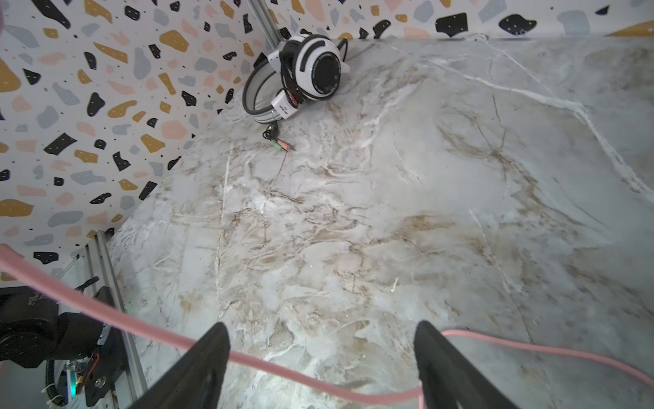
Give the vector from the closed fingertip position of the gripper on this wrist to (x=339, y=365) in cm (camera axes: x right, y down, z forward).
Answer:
(1.9, 11.2, 14.9)

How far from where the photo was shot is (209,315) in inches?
13.37

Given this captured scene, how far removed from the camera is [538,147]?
265 millimetres

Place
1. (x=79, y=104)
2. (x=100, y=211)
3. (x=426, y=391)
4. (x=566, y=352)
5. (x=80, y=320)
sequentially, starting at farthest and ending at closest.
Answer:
(x=100, y=211) > (x=79, y=104) > (x=80, y=320) > (x=566, y=352) > (x=426, y=391)

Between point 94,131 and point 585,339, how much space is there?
86.7cm

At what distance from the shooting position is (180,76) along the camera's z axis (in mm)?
614

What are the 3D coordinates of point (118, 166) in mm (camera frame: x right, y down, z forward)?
(-524, -89, 590)

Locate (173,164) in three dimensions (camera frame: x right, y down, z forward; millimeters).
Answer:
(-437, -107, 675)

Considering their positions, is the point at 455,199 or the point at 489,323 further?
the point at 455,199

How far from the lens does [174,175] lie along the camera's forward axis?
584 mm

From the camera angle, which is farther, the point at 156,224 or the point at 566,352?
the point at 156,224

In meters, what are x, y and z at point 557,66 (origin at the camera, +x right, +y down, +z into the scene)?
(0.310, -0.168, 0.302)

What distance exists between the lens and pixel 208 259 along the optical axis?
39.5 centimetres

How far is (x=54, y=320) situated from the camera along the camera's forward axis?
33.3 centimetres

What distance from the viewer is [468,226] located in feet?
0.839

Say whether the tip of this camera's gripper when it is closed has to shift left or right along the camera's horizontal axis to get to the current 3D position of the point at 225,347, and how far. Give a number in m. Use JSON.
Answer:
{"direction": "left", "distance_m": 0.038}

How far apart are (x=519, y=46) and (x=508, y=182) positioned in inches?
9.05

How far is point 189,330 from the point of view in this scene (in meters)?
0.343

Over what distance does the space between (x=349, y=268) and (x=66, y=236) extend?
2.377 ft

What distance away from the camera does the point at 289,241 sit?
344mm

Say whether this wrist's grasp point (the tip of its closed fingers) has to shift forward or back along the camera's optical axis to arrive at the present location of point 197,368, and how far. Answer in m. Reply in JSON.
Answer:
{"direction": "back", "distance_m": 0.023}

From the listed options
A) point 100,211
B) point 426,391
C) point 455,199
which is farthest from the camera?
point 100,211

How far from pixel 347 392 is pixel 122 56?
753mm

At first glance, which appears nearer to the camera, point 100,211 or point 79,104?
point 79,104

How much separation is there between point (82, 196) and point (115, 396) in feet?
1.490

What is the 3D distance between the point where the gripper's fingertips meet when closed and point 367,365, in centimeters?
18.1

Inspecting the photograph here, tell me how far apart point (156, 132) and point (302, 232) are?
0.550m
